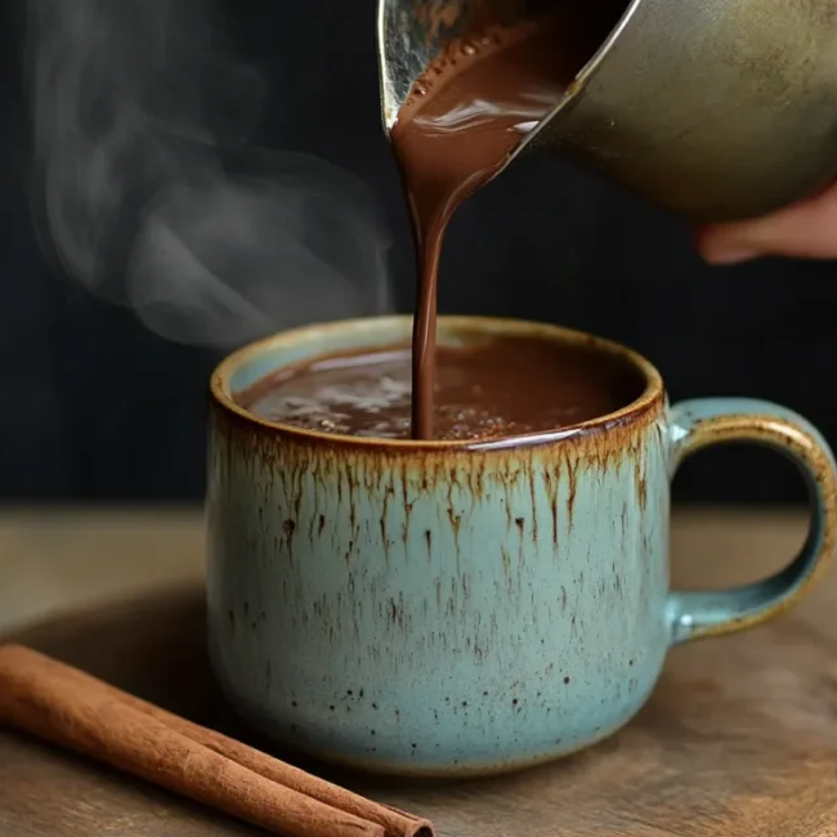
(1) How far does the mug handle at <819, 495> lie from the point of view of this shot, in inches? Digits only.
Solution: 18.9
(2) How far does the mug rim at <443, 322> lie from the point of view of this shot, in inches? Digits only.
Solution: 20.1
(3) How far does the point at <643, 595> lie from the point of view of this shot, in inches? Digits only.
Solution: 18.2
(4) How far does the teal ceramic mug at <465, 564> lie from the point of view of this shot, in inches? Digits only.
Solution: 17.3
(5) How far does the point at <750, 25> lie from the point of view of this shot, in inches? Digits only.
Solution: 17.4
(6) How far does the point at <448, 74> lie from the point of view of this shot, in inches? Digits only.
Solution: 18.9
